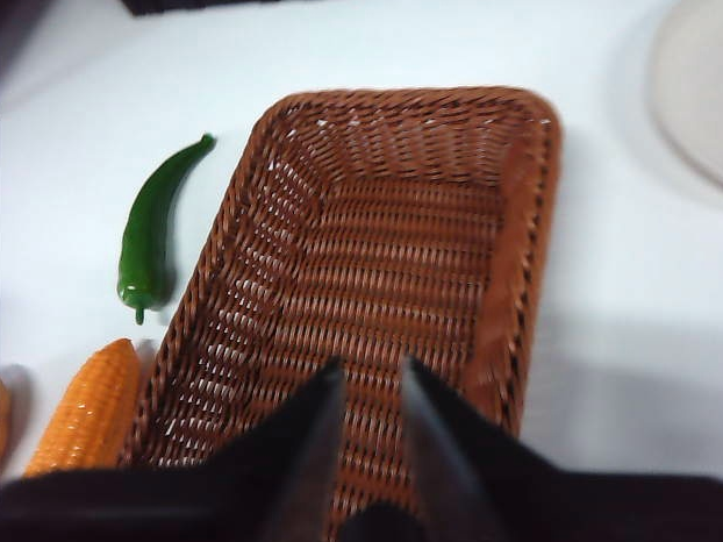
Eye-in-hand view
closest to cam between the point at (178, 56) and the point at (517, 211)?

the point at (517, 211)

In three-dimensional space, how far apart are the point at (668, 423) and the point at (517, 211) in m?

0.134 m

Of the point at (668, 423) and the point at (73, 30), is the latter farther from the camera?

yep

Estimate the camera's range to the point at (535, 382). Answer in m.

0.294 m

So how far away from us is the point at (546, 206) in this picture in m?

0.264 m

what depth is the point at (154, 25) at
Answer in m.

0.586 m

